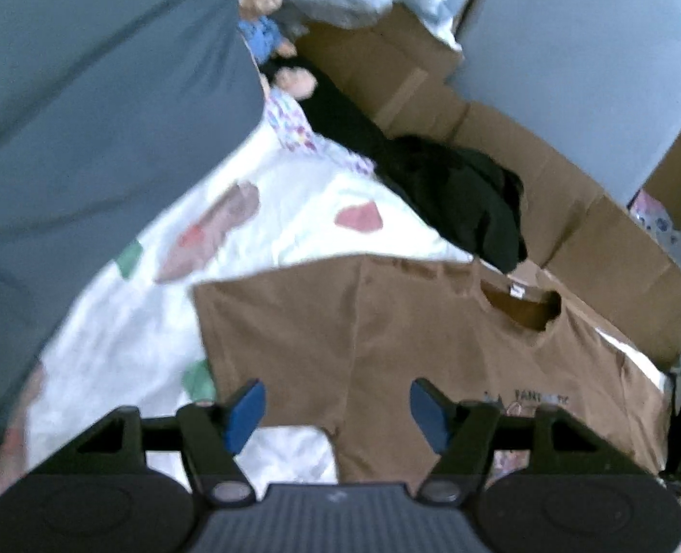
Prompt: Based on this photo, what's the distance between the crumpled black garment located at 456,193 and the flattened cardboard located at 581,232? Use mm. Return JSON.
Response: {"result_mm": 279}

Prompt: Camera-to-grey cushion located at 79,121 range? Use mm. Return JSON.
Response: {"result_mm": 225}

Prompt: Depth estimate for the brown T-shirt located at 417,343, please. Use mm. Return JSON.
Response: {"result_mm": 430}

Prompt: Give an estimate of the distance between the brown T-shirt located at 417,343 and pixel 487,343. Use mm. Return JSON.
Response: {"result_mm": 117}

Prompt: Distance of the doll located at 268,24 relative to the grey cushion located at 79,121? Use mm. Return JSON.
Response: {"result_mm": 403}

Prompt: depth from camera for the flattened cardboard located at 581,232
Use mm. Return JSON.
Response: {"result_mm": 566}

Prompt: Of the white patterned bedsheet located at 113,352 and the doll located at 268,24, which has the smaller depth? Return JSON.
Response: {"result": "white patterned bedsheet"}

Prompt: What is the distance between the camera and the crumpled black garment located at 456,193? Use mm. Return JSON.
Response: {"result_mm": 538}

